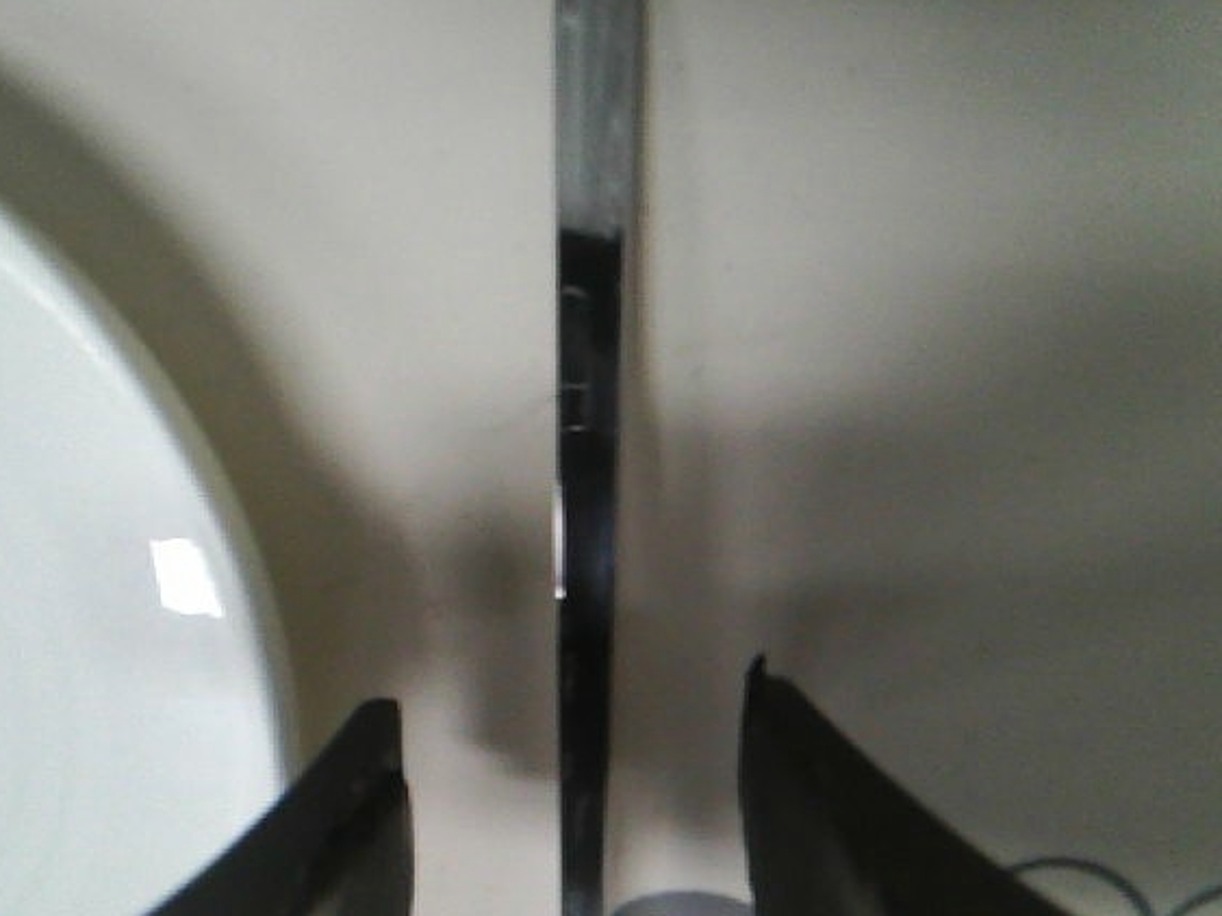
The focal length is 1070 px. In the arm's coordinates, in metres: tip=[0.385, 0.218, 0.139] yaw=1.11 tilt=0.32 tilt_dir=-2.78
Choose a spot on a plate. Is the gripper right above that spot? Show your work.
Plate: pixel (77, 687)
Spot straight below the gripper: (618, 703)
Offset right in the image ≈ -0.076 m
Offset up in the image ≈ 0.000 m
Image right, in the arm's axes = (cos(yaw), sin(yaw)) = (cos(1.11), sin(1.11)) = (0.445, 0.896)
Image up, in the arm's axes = (-sin(yaw), cos(yaw)) = (-0.896, 0.445)
Move = offset right × image right + offset up × image up = -0.076 × (0.445, 0.896) + 0.000 × (-0.896, 0.445) = (-0.034, -0.068) m
Target = tip + move = (0.385, 0.218) + (-0.034, -0.068) = (0.351, 0.150) m
Length of the move = √((-0.034)² + (-0.068)²) = 0.076 m
Lined up (within 0.02 m)? 0.076 ≥ 0.02, so no
